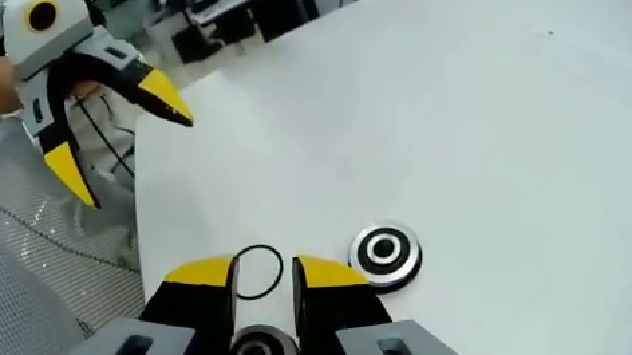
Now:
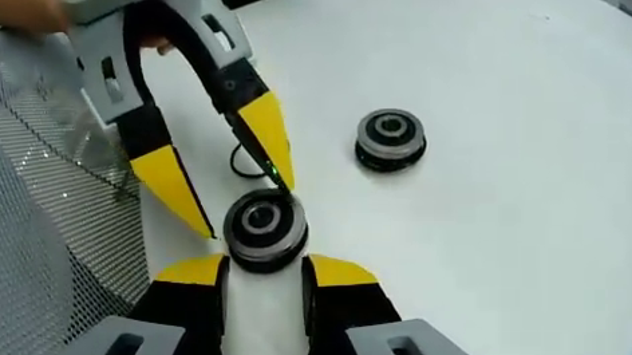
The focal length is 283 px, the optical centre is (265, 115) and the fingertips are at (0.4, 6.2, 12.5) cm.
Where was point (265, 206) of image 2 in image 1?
[258, 345]
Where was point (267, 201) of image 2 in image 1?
[259, 340]
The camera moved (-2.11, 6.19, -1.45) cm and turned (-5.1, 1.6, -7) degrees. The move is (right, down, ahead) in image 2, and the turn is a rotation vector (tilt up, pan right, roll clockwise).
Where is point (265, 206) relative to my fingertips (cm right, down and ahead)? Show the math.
Same point in image 1: (258, 345)
Lens distortion: too large to triangulate
Depth ~ 13.5 cm
Right of the camera ~ 0.0 cm
Down from the camera ~ 4.5 cm
From the fingertips = (right, down, depth) - fingertips = (0.0, 4.5, 13.5) - (0.4, 6.2, 12.5) = (-0.4, -1.7, 1.0) cm
Between the fingers? maybe
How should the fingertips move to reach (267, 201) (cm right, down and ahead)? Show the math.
Same point in image 1: (259, 340)
Lens distortion: too large to triangulate
Depth ~ 13.8 cm
Right of the camera = (x - centre x) * depth / focal length = (267 - 265) * 13.8 / 283 = 0.1 cm
Down from the camera = (y - centre y) * depth / focal length = (201 - 115) * 13.8 / 283 = 4.2 cm
From the fingertips = (right, down, depth) - fingertips = (0.1, 4.2, 13.8) - (0.4, 6.2, 12.5) = (-0.3, -2.0, 1.3) cm
Between the fingers? no
